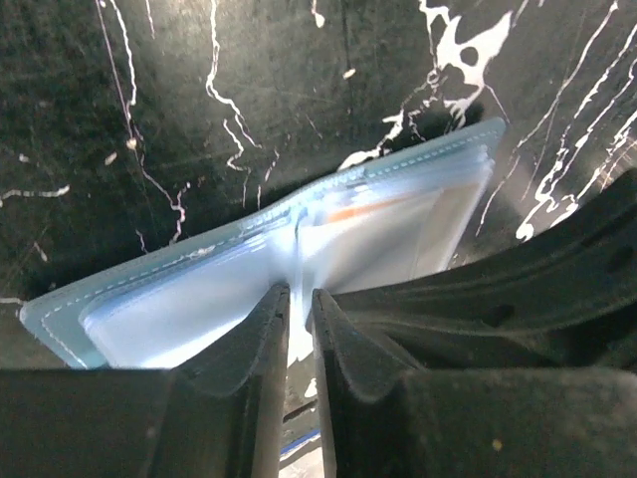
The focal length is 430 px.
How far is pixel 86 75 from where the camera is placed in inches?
2.95

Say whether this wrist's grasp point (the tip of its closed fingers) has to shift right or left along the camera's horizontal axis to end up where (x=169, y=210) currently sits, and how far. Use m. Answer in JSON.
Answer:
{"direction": "left", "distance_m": 0.030}

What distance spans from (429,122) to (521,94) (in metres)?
0.044

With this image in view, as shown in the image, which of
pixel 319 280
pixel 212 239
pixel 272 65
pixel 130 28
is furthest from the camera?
pixel 319 280

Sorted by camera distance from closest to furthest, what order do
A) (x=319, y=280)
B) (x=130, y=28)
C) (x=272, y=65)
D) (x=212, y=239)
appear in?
(x=130, y=28)
(x=272, y=65)
(x=212, y=239)
(x=319, y=280)

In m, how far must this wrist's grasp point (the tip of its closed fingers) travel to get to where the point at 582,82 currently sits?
0.142

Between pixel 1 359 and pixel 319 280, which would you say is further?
pixel 319 280

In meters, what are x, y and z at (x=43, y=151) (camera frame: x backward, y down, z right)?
(-0.080, -0.017, -0.053)

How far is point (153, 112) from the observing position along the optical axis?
3.42 inches

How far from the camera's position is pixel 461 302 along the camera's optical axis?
5.34 inches

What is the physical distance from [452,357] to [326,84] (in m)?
0.092

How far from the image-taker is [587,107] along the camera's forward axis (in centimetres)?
19.4

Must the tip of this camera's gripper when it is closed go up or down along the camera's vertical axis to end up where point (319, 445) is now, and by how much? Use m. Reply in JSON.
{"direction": "down", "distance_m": 0.177}

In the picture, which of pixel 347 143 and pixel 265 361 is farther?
pixel 347 143

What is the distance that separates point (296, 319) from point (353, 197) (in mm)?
60

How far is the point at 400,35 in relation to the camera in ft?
0.353

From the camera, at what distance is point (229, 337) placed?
0.315 ft

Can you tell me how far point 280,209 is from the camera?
0.125m

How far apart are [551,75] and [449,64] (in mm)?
58

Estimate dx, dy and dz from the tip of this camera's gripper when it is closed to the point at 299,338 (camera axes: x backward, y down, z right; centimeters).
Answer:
(-3.9, 2.4, -0.1)

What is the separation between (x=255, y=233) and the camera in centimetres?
12.3

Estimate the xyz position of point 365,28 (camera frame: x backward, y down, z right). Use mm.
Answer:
(-100, -49, 11)

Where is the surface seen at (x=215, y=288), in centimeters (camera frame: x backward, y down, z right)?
(-12.7, 1.5, -3.1)

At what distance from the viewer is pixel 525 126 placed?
17.5 centimetres

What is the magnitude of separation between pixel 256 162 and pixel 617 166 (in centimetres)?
26.9

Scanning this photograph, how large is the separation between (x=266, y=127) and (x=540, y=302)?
0.085 m
